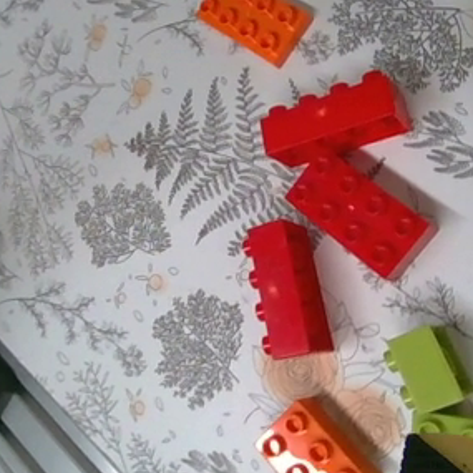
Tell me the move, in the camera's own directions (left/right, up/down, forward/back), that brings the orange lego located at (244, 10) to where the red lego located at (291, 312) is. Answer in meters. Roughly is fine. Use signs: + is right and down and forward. [+0.01, +0.16, -0.06]
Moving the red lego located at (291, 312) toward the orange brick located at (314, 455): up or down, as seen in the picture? down
